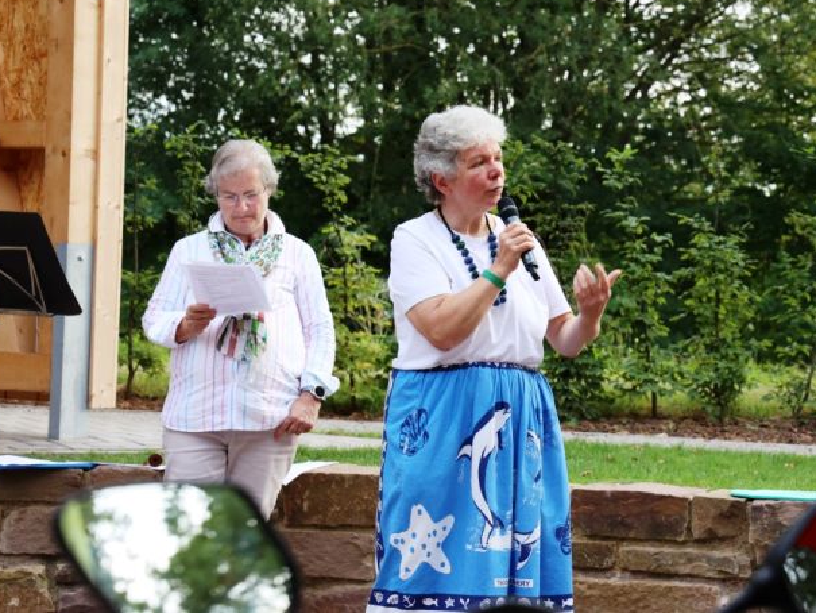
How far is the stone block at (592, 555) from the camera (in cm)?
546.9
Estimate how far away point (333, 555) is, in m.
5.559
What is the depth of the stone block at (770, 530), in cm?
528.1
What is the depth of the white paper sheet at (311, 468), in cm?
551.0
